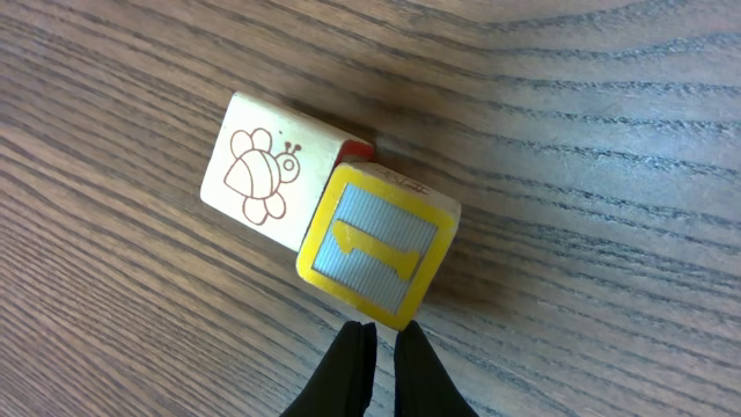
If a level laser beam moves upward across the image from its bottom, which of the white cube seen at (x=257, y=174) or the yellow cube seen at (x=376, y=246) does it cross first? the yellow cube
Which direction, right or left, must x grow across the image so that the white cube seen at (x=257, y=174) gets a smaller x than the yellow cube seen at (x=376, y=246)? right
From the camera's viewpoint, on which side of the yellow cube seen at (x=376, y=246) is the white cube seen at (x=257, y=174) located: right or left? left
